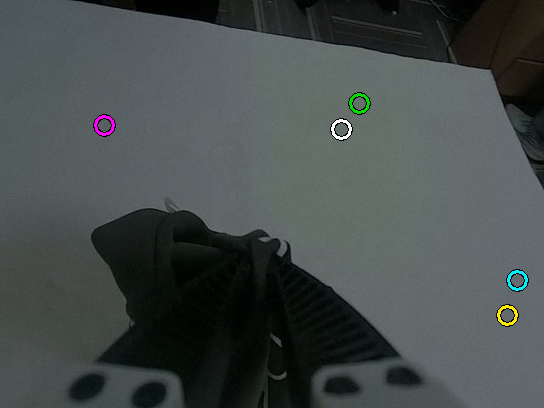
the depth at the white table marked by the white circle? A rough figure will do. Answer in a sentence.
The white table marked by the white circle sits about 0.43 m away.
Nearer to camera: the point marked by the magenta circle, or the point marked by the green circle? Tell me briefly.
The point marked by the magenta circle.
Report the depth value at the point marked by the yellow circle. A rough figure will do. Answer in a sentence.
The camera is 0.38 m from the point marked by the yellow circle.
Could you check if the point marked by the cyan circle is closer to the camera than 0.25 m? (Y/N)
N
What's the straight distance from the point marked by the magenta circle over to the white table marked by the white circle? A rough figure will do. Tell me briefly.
Straight line: 0.24 m.
